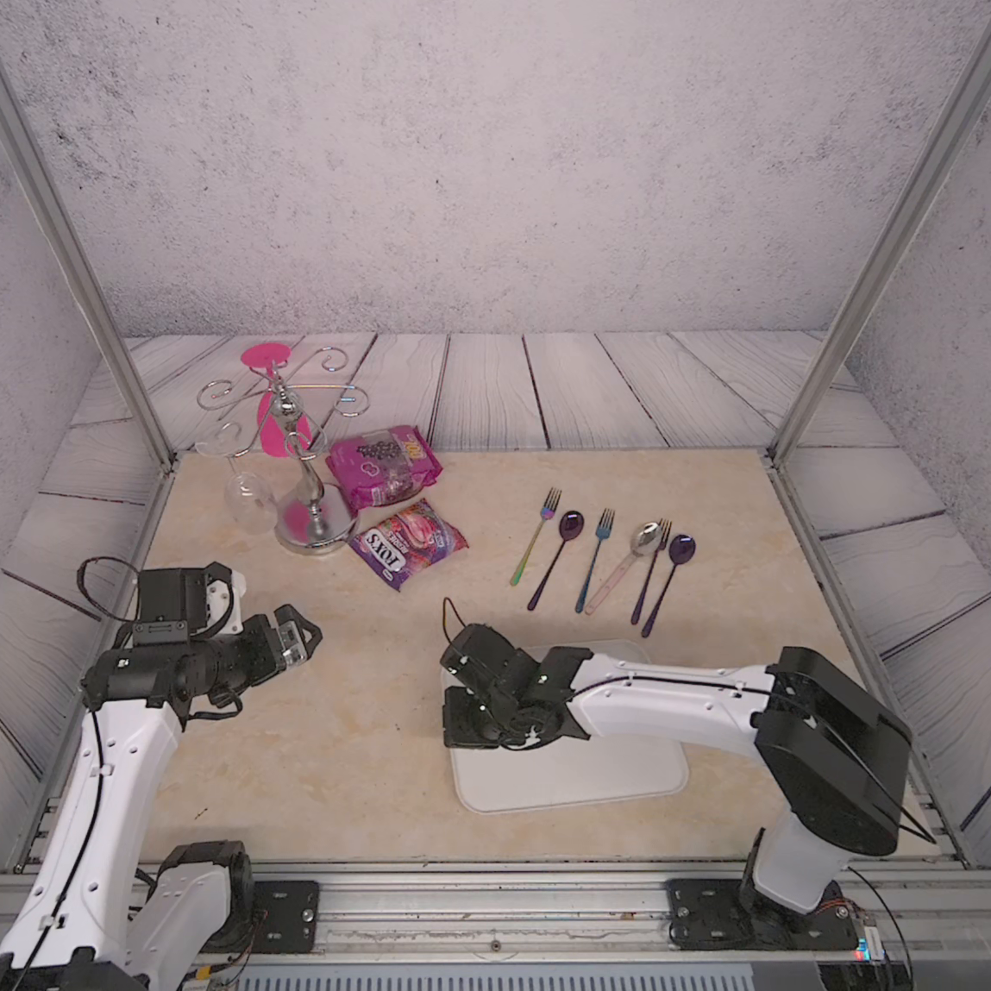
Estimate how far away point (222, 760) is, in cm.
87.2
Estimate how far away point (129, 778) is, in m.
0.47
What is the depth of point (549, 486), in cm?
117.8
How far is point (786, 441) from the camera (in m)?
1.23
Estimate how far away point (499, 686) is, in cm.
67.0
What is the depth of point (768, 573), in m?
1.07
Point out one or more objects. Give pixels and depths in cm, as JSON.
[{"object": "rainbow purple spoon", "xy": [570, 527], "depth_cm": 110.9}, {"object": "dark purple fork", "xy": [664, 526], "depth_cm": 111.0}, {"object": "silver spoon pink handle", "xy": [645, 540], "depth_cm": 108.3}, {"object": "blue fork", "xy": [605, 522], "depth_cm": 112.6}, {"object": "silver glass holder stand", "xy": [314, 517], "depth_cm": 111.9}, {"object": "pink wine glass", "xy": [282, 429], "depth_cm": 97.2}]
